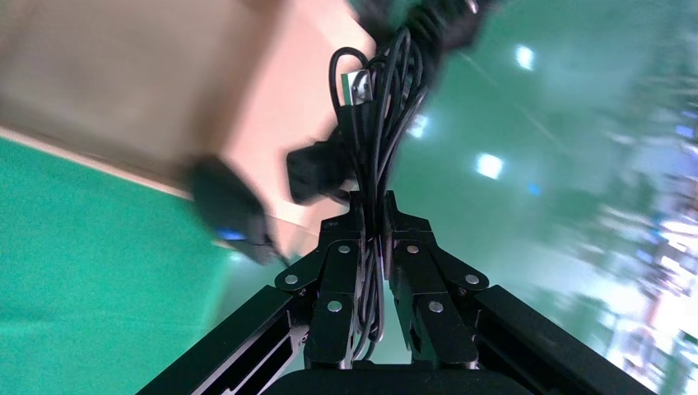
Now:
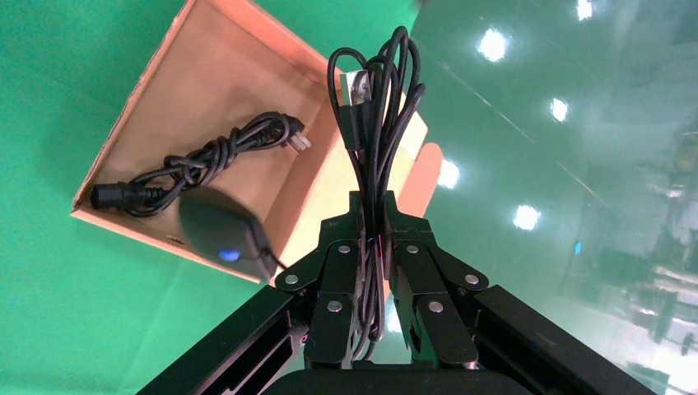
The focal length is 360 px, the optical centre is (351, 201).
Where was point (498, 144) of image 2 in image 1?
[459, 87]
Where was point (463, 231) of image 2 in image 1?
[424, 176]
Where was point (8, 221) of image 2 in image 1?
out of view
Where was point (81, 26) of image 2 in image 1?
out of view
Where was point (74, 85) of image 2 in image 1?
out of view
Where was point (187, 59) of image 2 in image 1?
out of view
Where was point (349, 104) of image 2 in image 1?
on the gripper
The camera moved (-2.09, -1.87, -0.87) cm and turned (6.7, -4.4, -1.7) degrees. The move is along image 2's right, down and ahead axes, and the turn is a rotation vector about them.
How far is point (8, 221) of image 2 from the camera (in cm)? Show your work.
In image 1: out of view, so can't triangulate
Estimated depth ≈ 30.4 cm
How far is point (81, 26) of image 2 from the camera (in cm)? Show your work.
In image 1: out of view, so can't triangulate
Estimated depth ≈ 31.2 cm
